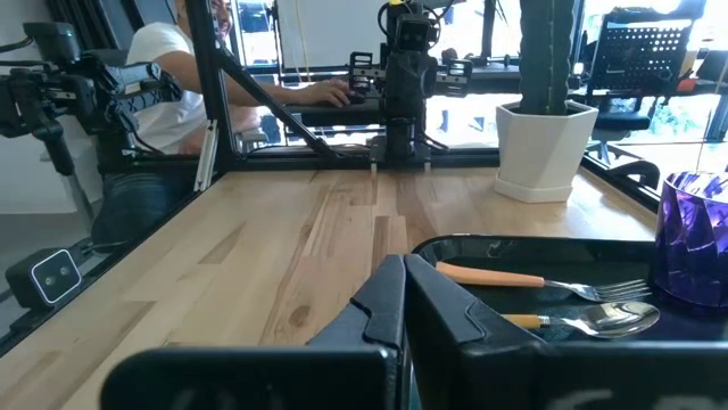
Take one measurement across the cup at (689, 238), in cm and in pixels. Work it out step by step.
Physical size ~ 12.6 cm
Edges: (689, 172), (689, 303)
Apparent size = 303 - 172 = 131 px
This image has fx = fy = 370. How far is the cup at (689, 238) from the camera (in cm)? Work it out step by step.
Depth = focal length * physical size / apparent size = 370 * 12.6 / 131 = 35.6 cm
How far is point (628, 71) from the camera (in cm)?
214.1
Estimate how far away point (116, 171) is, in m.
0.790
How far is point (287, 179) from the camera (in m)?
0.720
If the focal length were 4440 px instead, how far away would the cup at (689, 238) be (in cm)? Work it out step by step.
Depth = focal length * physical size / apparent size = 4440 * 12.6 / 131 = 427.1 cm
